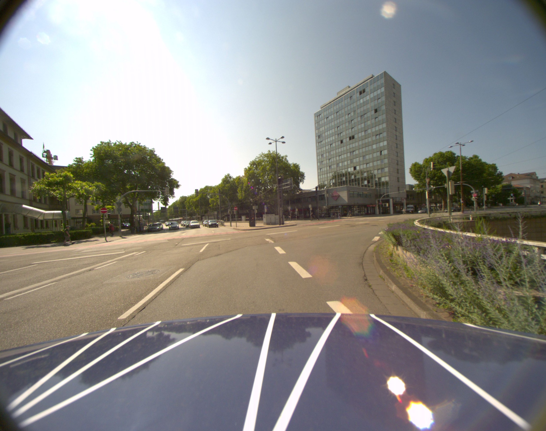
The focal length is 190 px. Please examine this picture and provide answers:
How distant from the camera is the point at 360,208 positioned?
58610 millimetres

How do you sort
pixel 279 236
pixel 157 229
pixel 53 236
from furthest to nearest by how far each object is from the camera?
1. pixel 157 229
2. pixel 53 236
3. pixel 279 236

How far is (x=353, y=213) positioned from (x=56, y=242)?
6269 centimetres

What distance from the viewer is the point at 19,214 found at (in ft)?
73.9

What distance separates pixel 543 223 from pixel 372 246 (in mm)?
13071

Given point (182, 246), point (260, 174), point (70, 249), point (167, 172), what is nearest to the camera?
point (182, 246)

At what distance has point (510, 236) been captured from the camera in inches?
487

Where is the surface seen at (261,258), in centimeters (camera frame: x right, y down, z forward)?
(-51, 160, 753)

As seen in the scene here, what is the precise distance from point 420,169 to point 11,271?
91269 millimetres

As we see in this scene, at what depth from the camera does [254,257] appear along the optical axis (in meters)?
7.83

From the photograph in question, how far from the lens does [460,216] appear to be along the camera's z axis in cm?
1171

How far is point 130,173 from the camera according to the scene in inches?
1472

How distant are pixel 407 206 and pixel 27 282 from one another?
264 feet

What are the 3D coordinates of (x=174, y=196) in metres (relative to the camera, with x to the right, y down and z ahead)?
(-24.44, -5.12, 47.17)

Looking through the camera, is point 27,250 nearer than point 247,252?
No

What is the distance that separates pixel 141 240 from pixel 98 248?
4.62 meters

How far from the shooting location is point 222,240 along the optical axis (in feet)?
45.1

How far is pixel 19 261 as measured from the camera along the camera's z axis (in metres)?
10.5

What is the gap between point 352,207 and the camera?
5578cm

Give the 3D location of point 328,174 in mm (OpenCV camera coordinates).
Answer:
(21828, -17165, 77085)

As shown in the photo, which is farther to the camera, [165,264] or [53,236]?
[53,236]

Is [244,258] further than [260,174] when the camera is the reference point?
No

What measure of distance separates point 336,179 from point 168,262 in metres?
74.5
